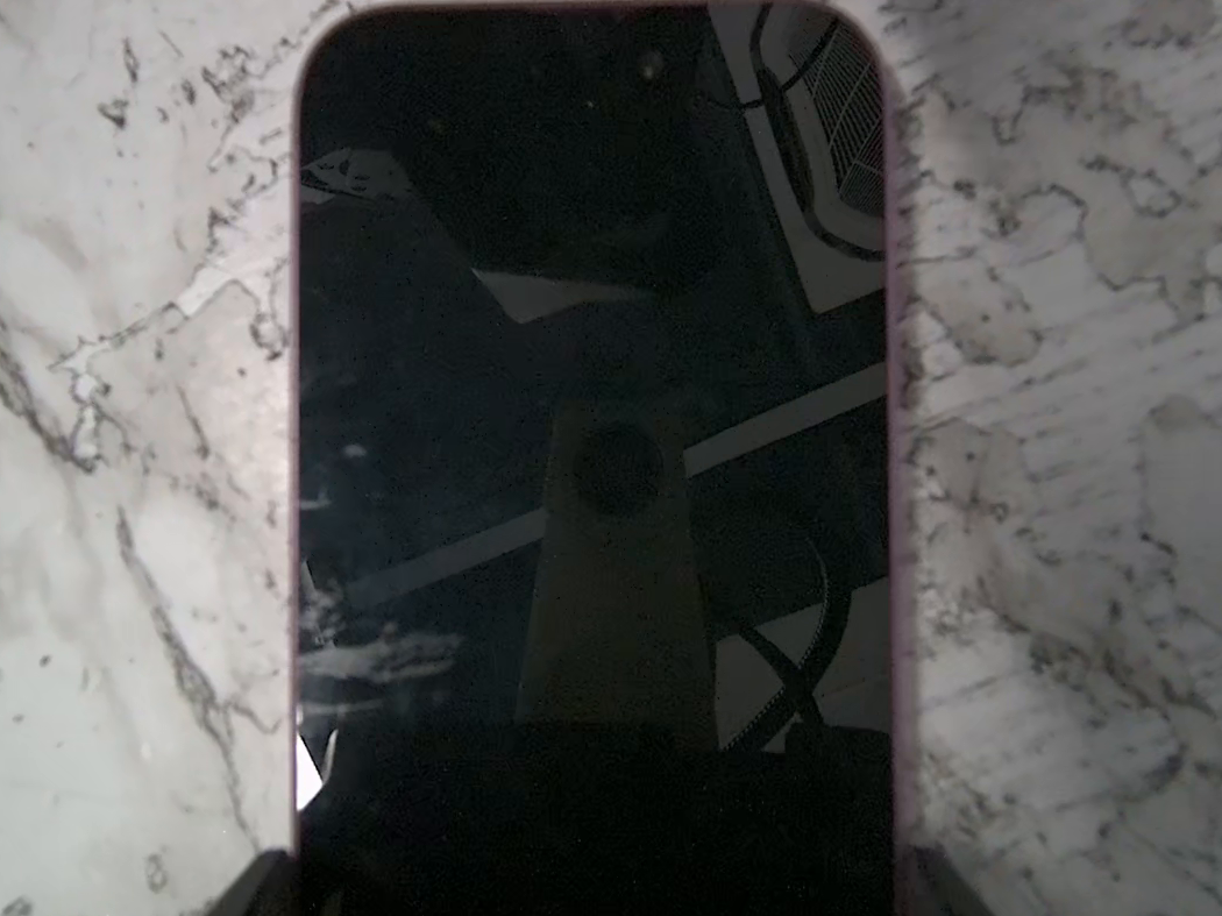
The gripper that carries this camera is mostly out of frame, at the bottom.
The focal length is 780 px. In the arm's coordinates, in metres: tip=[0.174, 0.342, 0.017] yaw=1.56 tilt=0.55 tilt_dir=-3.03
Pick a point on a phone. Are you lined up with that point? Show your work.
Phone: at (562, 653)
Going straight down, the gripper lands at: (596, 901)
Gap right in the image: about -0.004 m
Gap up in the image: about 0.029 m
Image right, in the arm's axes = (cos(yaw), sin(yaw)) = (cos(1.56), sin(1.56)) = (0.011, 1.000)
Image up, in the arm's axes = (-sin(yaw), cos(yaw)) = (-1.000, 0.011)
Move = gap right * image right + gap up * image up = -0.004 * (0.011, 1.000) + 0.029 * (-1.000, 0.011) = (-0.029, -0.004) m
New position = tip + move = (0.174, 0.342) + (-0.029, -0.004) = (0.145, 0.338) m
Length of the move = sqrt((-0.029)^2 + (-0.004)^2) = 0.029 m
Lined up (within 0.02 m)? 0.029 >= 0.02, so no
